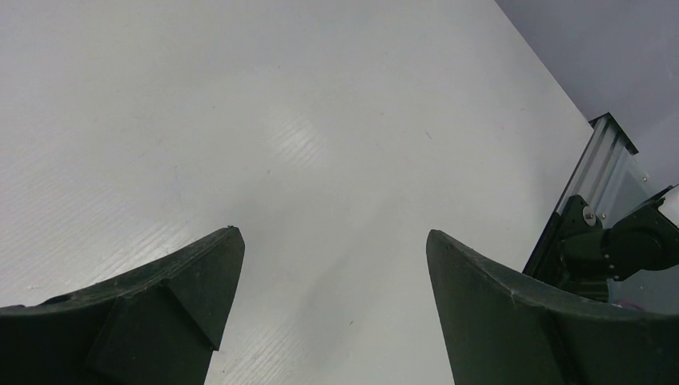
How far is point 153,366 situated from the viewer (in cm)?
8.2

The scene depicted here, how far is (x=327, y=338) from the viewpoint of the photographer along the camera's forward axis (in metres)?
0.319

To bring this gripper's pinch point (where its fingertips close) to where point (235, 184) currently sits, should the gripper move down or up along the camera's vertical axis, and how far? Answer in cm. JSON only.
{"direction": "up", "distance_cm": 2.8}

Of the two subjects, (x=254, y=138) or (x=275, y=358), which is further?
(x=254, y=138)

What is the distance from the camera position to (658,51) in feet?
1.715

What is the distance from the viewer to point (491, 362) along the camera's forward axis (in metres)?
0.082

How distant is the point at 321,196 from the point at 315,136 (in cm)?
6.4

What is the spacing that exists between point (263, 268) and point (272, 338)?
6.1 cm

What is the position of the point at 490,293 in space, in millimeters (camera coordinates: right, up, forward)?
(35, -23, 82)

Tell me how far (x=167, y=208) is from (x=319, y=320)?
0.544 ft

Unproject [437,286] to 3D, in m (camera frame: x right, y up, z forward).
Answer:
(0.035, -0.034, 0.130)

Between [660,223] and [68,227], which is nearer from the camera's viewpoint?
[68,227]

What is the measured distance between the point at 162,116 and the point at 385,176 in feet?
0.746

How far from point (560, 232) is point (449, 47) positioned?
0.303m

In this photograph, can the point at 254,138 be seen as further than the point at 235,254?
Yes

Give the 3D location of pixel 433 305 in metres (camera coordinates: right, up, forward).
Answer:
(0.097, -0.118, 0.376)

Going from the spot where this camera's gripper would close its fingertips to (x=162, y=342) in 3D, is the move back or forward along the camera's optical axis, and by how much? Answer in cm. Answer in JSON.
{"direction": "back", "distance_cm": 6.4}

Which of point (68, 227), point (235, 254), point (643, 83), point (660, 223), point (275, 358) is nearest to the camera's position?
point (235, 254)

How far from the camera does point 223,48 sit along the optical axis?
0.342 m

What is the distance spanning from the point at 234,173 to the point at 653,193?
2.422 feet

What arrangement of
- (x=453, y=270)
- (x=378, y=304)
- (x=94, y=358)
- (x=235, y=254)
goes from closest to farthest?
(x=94, y=358) < (x=453, y=270) < (x=235, y=254) < (x=378, y=304)

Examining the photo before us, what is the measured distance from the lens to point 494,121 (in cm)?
48.9

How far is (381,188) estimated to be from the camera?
1.253 feet

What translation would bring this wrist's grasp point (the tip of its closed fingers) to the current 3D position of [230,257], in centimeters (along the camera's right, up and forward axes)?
(-3.9, -0.7, -1.6)

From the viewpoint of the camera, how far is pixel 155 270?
0.093 metres

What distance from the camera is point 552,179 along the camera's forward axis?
0.515 m

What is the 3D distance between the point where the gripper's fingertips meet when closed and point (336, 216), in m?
0.202
